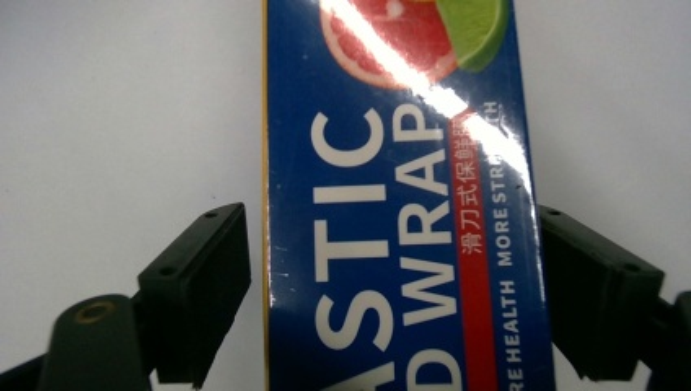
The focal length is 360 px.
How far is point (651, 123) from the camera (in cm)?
12.4
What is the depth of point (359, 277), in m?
0.064
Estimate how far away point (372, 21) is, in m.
0.072
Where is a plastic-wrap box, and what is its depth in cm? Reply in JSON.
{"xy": [406, 307], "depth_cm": 5.9}
